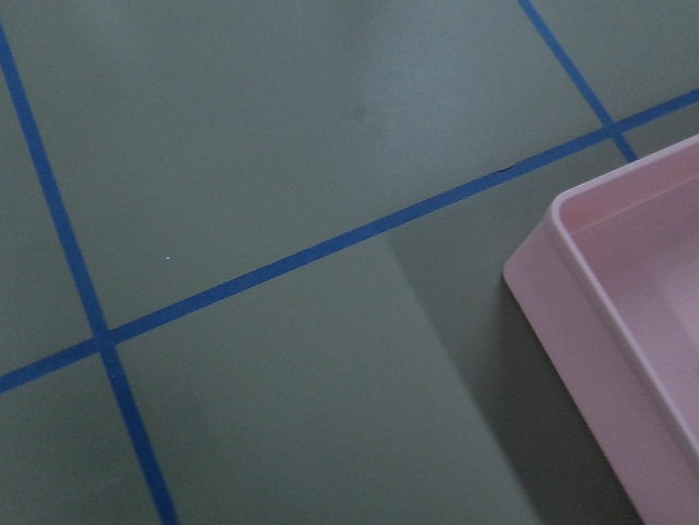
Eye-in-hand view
more distant of the spot at <165, 170> / the spot at <662, 81>: the spot at <662, 81>
distance from camera to the spot at <196, 167>: 358 mm
camera depth of the spot at <279, 223>: 352 mm
lens-to-spot at <647, 321> distance: 349 mm
